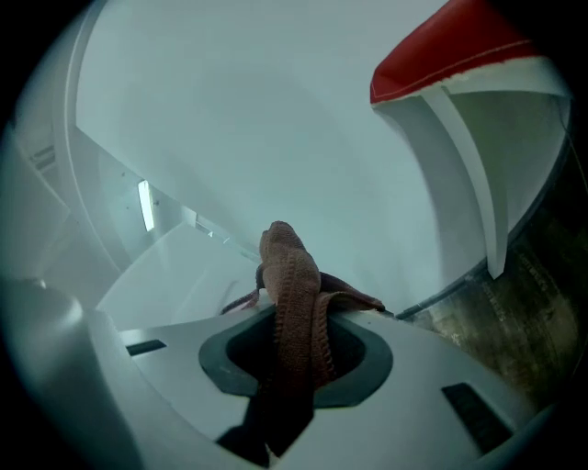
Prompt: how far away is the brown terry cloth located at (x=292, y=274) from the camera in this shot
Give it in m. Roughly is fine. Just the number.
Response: 0.09

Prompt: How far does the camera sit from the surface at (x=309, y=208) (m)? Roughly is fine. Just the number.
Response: 0.26

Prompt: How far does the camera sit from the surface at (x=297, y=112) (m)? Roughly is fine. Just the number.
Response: 0.17

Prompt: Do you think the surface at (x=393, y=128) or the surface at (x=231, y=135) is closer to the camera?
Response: surface at (x=393, y=128)

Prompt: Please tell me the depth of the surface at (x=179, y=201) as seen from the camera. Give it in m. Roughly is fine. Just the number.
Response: 0.30

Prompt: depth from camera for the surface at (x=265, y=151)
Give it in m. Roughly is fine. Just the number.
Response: 0.21

